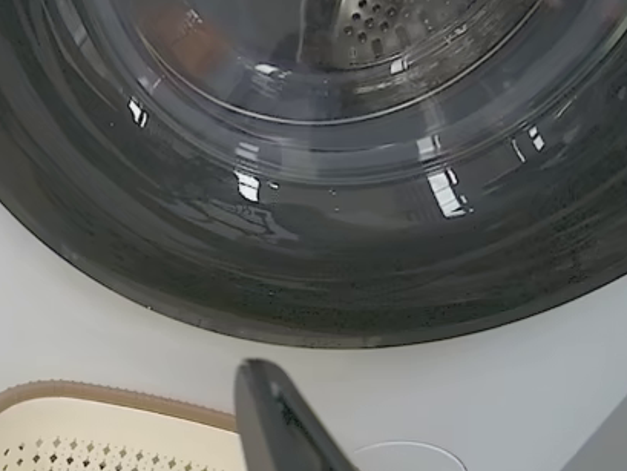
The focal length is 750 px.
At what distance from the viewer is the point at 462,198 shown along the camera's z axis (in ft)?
1.535

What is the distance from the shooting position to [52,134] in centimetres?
40.2

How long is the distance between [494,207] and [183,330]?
0.211m

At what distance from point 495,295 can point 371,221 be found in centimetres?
8.4

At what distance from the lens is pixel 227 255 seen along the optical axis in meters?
0.456

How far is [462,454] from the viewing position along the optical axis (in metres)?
0.614

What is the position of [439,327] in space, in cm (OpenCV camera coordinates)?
(7.2, 5.6, 49.4)

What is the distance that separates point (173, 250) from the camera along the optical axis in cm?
44.9

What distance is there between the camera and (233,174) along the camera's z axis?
44.9 centimetres

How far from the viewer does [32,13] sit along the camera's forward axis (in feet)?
1.250

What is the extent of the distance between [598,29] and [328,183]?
157 mm

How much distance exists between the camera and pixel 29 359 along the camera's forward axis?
527mm

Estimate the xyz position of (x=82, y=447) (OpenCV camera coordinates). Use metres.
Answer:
(-0.167, 0.156, 0.528)

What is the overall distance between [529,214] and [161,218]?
8.05 inches

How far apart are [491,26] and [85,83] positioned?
22.4cm

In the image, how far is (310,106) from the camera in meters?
0.462

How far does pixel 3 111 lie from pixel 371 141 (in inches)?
8.57

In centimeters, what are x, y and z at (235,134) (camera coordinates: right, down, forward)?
(-4.7, -6.0, 45.5)
